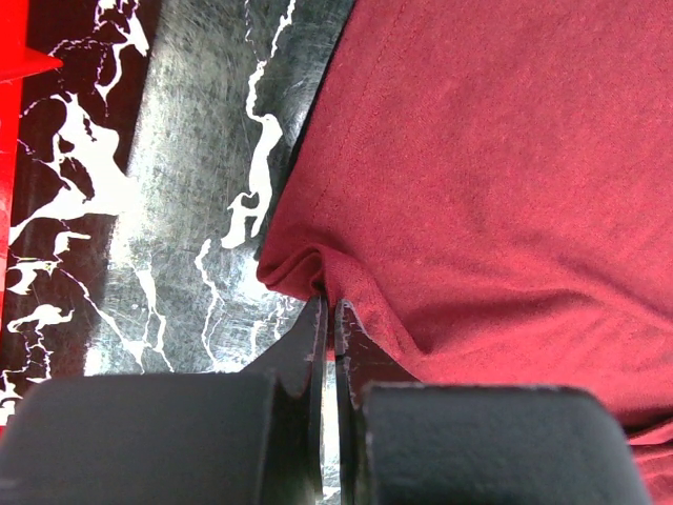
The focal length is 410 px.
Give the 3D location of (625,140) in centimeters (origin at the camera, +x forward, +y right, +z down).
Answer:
(17.4, 12.3, -5.0)

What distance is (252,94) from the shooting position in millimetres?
135

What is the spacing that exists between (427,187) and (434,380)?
0.330 feet

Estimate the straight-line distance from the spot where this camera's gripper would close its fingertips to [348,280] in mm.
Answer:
14

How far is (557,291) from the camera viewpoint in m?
0.203

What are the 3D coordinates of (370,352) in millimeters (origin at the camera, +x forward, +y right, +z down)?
(95, 8, 22)

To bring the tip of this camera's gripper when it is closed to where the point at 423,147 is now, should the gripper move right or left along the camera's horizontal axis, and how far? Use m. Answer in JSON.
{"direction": "right", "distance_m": 0.034}

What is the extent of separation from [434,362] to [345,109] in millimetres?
130

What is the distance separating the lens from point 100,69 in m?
0.122

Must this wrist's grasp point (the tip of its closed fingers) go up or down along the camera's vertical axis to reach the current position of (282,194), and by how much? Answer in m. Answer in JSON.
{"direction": "up", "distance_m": 0.042}

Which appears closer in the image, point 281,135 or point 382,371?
point 382,371

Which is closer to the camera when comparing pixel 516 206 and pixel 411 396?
pixel 411 396

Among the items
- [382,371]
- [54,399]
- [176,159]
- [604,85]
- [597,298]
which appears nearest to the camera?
[54,399]

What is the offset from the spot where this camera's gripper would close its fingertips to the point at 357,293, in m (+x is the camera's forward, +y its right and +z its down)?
(0.011, 0.009, -0.005)

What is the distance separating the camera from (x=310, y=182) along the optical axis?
153mm

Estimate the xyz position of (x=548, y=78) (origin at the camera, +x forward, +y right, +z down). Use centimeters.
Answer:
(15.4, 8.0, -6.8)

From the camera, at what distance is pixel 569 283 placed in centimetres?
20.0

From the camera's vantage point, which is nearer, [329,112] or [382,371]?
[382,371]

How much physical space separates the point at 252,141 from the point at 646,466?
13.5 cm

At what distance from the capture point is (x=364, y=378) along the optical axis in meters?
0.078

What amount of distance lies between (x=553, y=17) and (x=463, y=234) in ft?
0.277

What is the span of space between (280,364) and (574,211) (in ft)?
0.527

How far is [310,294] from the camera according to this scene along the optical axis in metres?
0.169

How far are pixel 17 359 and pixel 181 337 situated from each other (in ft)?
0.205

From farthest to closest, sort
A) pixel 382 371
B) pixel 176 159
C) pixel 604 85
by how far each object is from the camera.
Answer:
pixel 604 85 → pixel 176 159 → pixel 382 371

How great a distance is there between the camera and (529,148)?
16.6cm

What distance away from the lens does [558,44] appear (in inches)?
5.86
